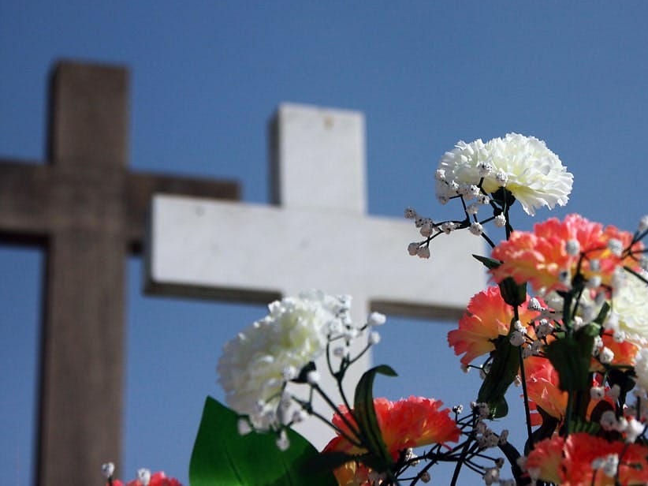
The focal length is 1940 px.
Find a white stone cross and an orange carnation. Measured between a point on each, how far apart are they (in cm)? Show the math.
White stone cross: pixel (309, 237), depth ~ 307.7 cm
Orange carnation: pixel (555, 256), depth ~ 89.1 cm
Gap across the image ~ 20.9 cm
Depth gap = 307.7 - 89.1 = 218.6 cm
Straight-line distance = sqrt(gap across the image**2 + depth gap**2) = sqrt(20.9**2 + 218.6**2) = 219.6 cm
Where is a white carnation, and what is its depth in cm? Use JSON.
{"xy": [275, 351], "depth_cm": 88.4}
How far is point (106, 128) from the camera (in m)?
3.374
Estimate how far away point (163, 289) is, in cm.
293.9
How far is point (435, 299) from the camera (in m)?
3.068
